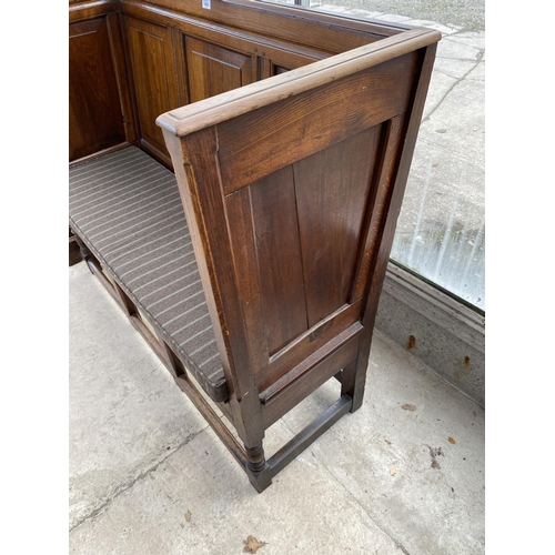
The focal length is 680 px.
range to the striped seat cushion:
1.87 meters.
